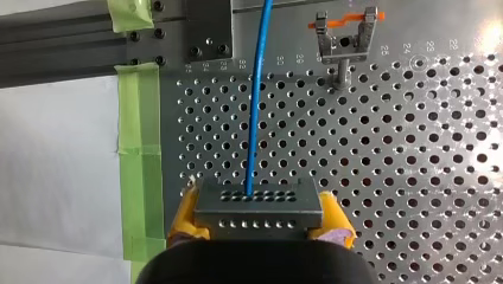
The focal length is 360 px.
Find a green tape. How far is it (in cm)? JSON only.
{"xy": [140, 118], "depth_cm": 39.9}
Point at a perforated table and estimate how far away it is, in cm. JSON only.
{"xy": [414, 178], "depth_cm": 33.7}
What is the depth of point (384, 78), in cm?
34.6
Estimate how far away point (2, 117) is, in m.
0.442
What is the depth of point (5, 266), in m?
0.438
